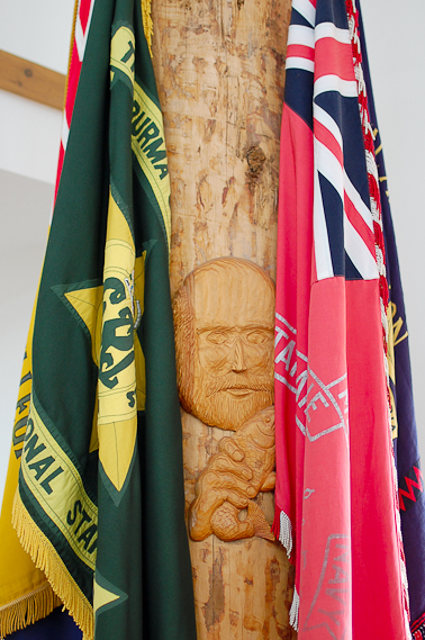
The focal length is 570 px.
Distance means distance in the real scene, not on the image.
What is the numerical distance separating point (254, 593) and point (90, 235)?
1.68ft

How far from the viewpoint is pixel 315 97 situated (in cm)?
81

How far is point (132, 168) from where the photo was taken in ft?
2.54

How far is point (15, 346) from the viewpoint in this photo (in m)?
2.34

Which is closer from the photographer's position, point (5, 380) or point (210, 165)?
point (210, 165)

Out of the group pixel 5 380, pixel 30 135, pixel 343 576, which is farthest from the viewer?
pixel 5 380

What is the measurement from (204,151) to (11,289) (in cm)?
178

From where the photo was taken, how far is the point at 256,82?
850 millimetres

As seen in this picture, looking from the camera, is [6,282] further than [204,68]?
Yes

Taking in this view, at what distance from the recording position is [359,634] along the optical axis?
683mm

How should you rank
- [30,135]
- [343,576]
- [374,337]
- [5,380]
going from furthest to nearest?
1. [5,380]
2. [30,135]
3. [374,337]
4. [343,576]

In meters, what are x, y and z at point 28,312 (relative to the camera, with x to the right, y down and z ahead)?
(-0.75, -0.03, 2.34)

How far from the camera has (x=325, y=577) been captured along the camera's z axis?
2.10 feet

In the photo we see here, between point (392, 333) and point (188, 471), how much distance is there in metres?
0.39

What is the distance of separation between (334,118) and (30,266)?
178 centimetres

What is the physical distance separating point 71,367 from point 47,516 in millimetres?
181

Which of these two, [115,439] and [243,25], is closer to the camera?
[115,439]

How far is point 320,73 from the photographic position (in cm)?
81

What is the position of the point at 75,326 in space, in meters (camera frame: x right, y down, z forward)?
(-0.17, 0.01, 0.72)

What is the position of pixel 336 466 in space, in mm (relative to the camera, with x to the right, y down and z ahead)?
(148, 174, 666)

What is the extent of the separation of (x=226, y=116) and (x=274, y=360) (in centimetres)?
35

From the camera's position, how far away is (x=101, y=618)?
618mm

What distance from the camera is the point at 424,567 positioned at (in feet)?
2.78
